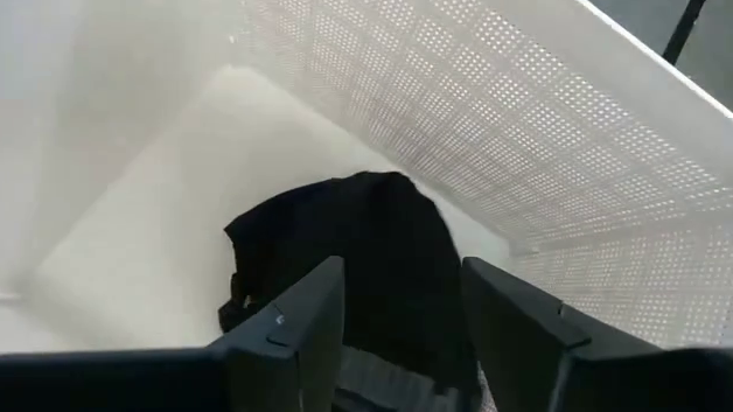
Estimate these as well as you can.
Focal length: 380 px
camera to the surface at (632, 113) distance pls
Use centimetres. The depth is 18.8cm.
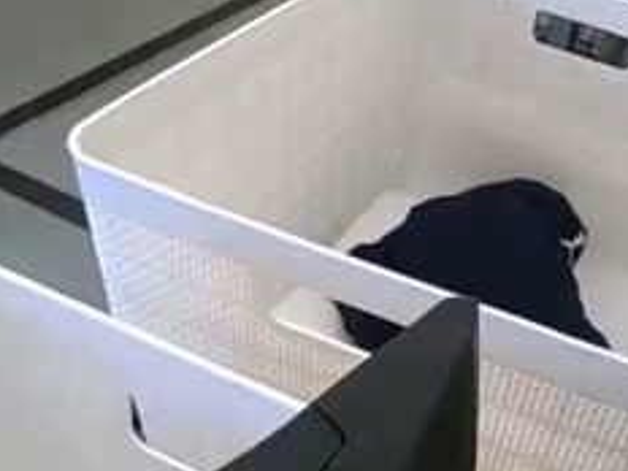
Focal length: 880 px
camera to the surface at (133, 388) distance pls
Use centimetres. The depth is 33.2cm.
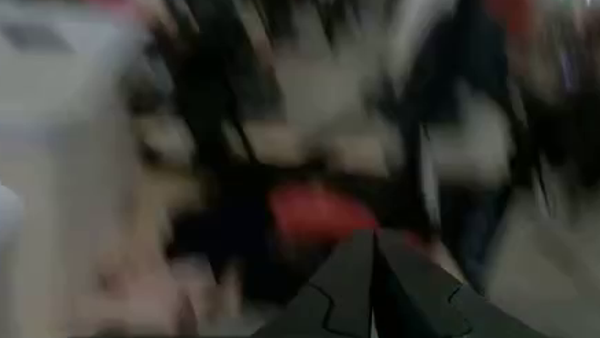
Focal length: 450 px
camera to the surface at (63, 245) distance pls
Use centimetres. The depth is 36.3cm.
